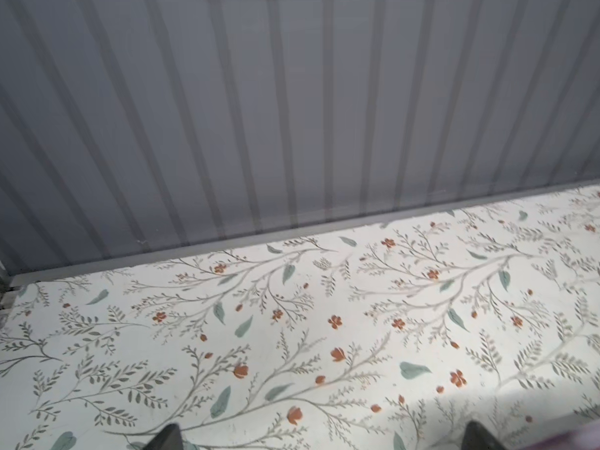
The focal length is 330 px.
depth at the spot at pixel (463, 382):
323 millimetres
line length the spot at pixel (229, 40) to the spot at pixel (546, 133):
473 millimetres
the spot at pixel (229, 40) distance from lens:
369 millimetres
